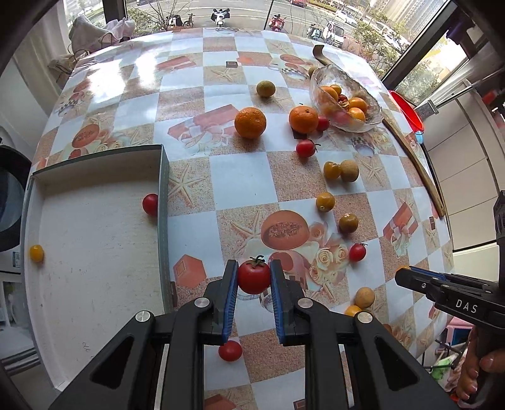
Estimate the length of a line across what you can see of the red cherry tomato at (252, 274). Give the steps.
Actual span ≈ 2.1 cm
Opposite edges: (245, 261), (262, 292)
Apparent span = √((262 − 245)² + (292 − 261)²) = 35 px
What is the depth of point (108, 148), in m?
0.18
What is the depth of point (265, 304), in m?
0.17
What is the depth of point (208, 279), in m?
0.17
